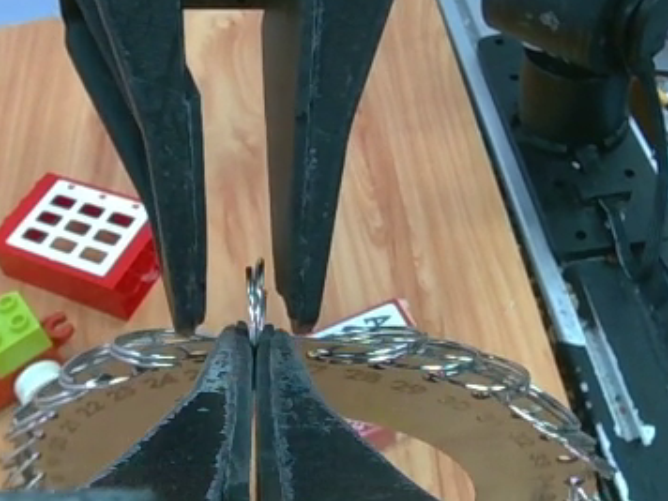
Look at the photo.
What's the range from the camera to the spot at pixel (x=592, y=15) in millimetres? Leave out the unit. 401
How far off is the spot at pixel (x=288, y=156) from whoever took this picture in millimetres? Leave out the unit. 148
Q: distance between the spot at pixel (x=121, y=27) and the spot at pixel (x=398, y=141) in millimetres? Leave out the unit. 415
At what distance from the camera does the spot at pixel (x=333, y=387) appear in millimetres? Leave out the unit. 160
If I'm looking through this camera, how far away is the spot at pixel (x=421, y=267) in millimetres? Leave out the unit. 466
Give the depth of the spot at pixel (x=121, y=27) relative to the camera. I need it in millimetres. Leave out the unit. 126
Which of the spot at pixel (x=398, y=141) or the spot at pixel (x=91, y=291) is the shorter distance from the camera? spot at pixel (x=91, y=291)
